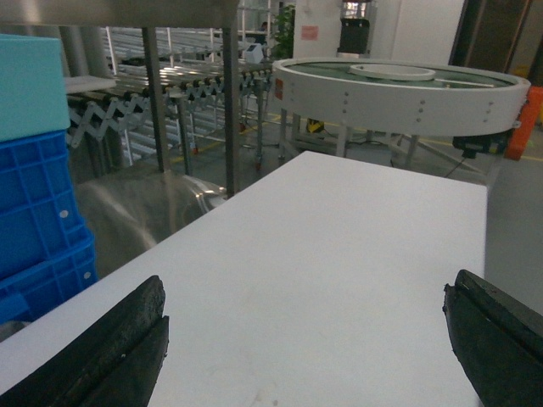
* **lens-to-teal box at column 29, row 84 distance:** 376mm
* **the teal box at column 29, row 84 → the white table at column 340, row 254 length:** 483mm
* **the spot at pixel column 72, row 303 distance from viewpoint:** 454mm
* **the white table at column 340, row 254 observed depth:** 583mm
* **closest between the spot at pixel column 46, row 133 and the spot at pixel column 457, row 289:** the spot at pixel column 457, row 289
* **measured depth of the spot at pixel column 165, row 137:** 1462mm
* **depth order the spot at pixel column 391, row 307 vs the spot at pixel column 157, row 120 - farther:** the spot at pixel column 157, row 120
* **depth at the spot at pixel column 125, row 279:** 499mm
